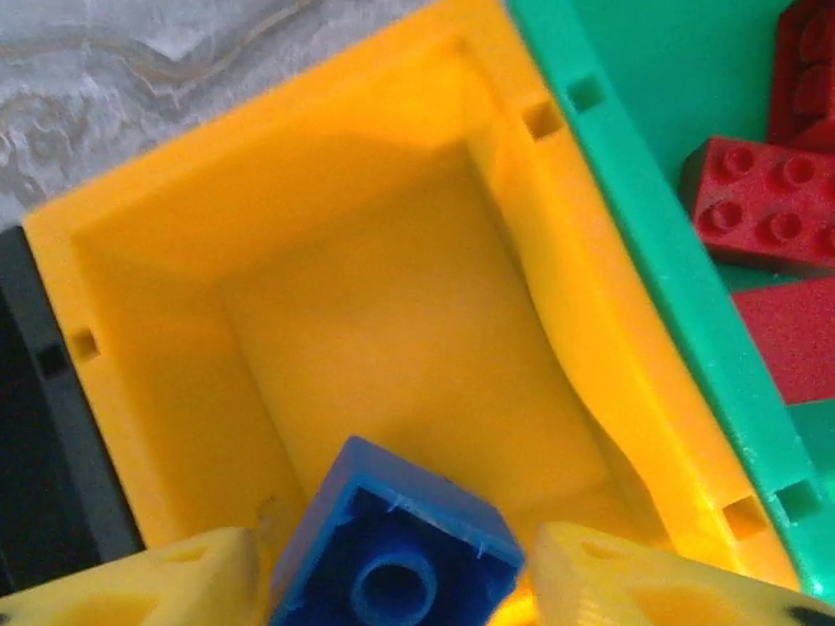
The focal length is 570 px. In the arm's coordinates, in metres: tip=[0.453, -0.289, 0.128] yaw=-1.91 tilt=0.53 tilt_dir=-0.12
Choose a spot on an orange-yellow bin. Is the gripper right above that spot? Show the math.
Orange-yellow bin: at (319, 185)
Going straight down, the gripper lands at: (392, 553)
Gap right in the image ≈ -0.026 m
Gap up in the image ≈ 0.084 m
Image right, in the arm's axes = (cos(yaw), sin(yaw)) = (cos(-1.91), sin(-1.91)) = (-0.333, -0.943)
Image up, in the arm's axes = (-sin(yaw), cos(yaw)) = (0.943, -0.333)
Move = gap right × image right + gap up × image up = -0.026 × (-0.333, -0.943) + 0.084 × (0.943, -0.333) = (0.088, -0.003) m
Goal = tip + move = (0.453, -0.289) + (0.088, -0.003) = (0.541, -0.292) m
Length of the move = √(0.088² + (-0.003)²) = 0.088 m
Lined up (within 0.02 m)? 0.088 ≥ 0.02, so no
